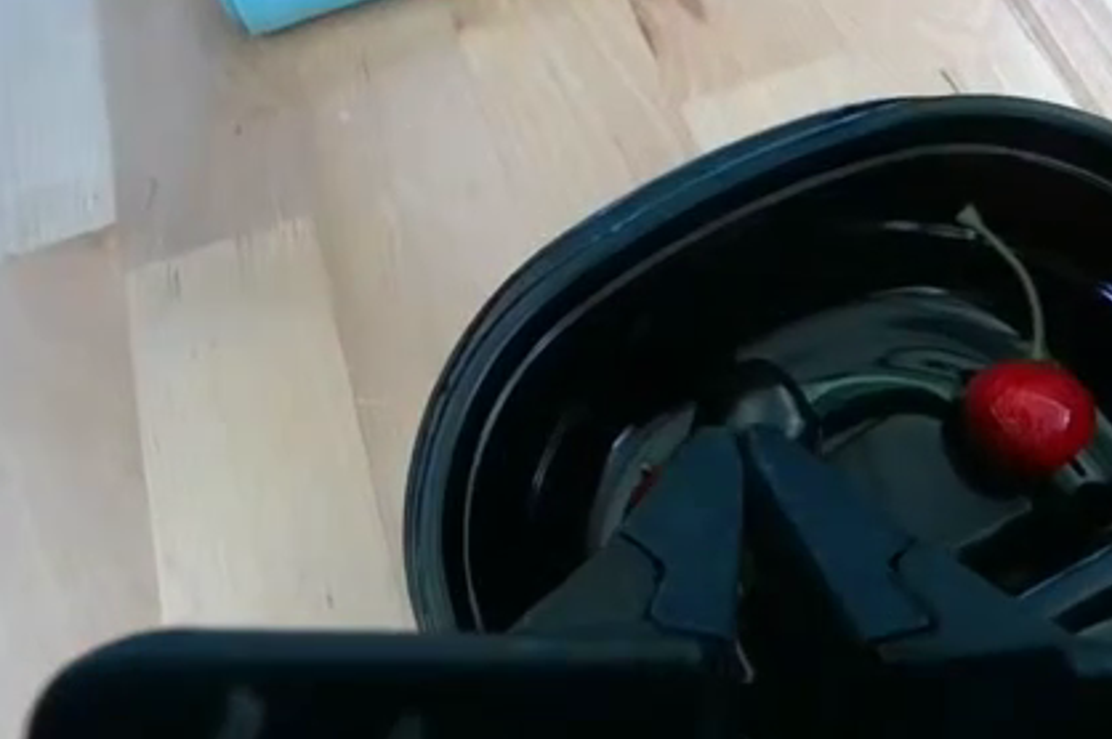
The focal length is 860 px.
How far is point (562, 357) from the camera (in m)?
0.16
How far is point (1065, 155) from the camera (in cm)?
16.9
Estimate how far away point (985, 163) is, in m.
0.17
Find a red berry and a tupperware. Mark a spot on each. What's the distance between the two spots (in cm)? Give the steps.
Red berry: pixel (1025, 413), depth ≈ 16.8 cm
Tupperware: pixel (498, 370), depth ≈ 15.4 cm
Difference in the image plane ≈ 10.1 cm
Depth difference = 16.8 − 15.4 = 1.4 cm
Distance = √(difference in the image plane² + depth difference²) = √(10.1² + 1.4²) = 10.2 cm
